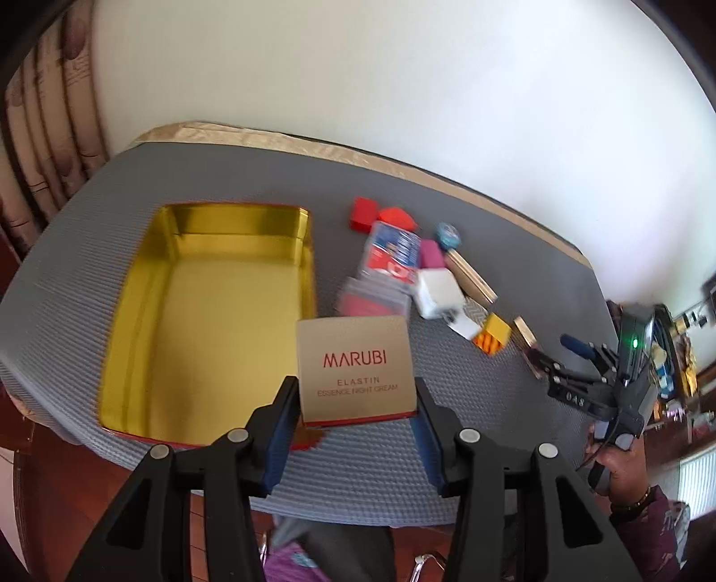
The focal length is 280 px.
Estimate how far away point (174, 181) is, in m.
0.340
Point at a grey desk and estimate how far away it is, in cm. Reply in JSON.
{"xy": [514, 429], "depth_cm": 26.9}
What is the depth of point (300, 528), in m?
0.218
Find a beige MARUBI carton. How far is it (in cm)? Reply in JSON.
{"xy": [355, 370], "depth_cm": 10.1}
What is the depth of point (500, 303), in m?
0.361
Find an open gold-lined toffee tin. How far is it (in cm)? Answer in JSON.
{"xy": [134, 314], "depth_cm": 19.7}
